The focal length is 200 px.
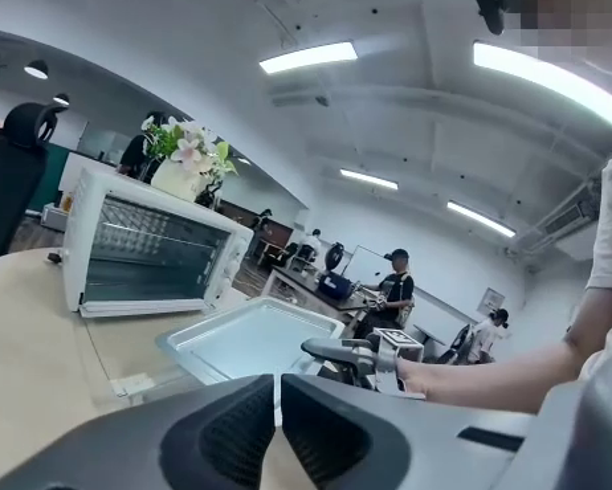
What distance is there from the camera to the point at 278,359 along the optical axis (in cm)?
25.4

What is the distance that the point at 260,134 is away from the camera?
147.89 inches

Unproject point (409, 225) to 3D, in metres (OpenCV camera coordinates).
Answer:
(2.446, -0.497, 4.603)

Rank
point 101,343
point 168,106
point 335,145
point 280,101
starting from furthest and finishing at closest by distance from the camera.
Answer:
1. point 335,145
2. point 280,101
3. point 168,106
4. point 101,343

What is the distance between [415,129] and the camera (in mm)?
2839

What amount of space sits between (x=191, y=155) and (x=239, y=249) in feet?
0.905

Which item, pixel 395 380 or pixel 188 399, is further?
pixel 395 380

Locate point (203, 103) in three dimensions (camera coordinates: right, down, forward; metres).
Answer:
(-1.542, -2.341, 2.709)

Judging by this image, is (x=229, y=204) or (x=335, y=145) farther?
(x=229, y=204)

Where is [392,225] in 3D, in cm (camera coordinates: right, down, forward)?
(208.6, -49.4, 478.1)

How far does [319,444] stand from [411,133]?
151.44 inches

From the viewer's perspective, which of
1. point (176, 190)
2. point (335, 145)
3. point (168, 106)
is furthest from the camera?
point (335, 145)

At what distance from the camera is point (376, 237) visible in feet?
15.975

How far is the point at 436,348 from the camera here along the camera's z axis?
3.569 m

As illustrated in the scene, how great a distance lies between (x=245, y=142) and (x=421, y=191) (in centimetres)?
374.1

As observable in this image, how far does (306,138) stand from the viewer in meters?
4.375

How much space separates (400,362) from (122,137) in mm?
4543

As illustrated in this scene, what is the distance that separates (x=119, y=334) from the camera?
0.835 ft

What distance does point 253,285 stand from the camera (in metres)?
3.425

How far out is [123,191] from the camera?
252 millimetres

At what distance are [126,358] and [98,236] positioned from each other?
0.230 m

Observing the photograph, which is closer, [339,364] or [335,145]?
[339,364]

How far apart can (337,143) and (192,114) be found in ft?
9.190
